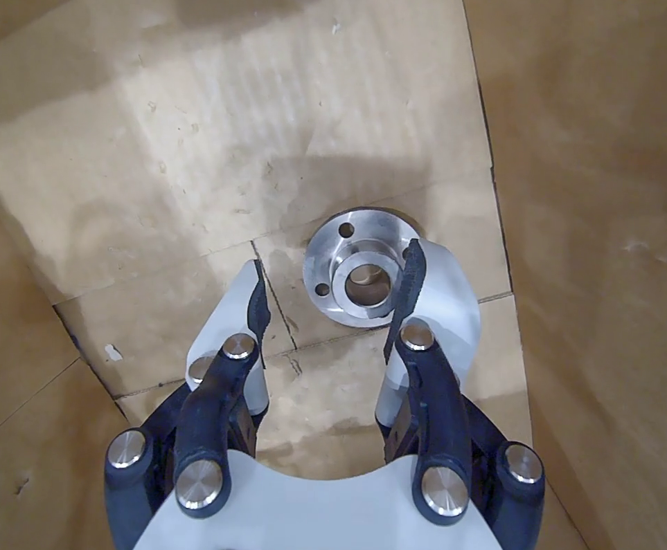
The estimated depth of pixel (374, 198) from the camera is 502 millimetres.
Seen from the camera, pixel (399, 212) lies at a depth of 511 millimetres.
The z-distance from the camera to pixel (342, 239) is 499 millimetres.
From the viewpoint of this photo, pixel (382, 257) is 483 millimetres away.
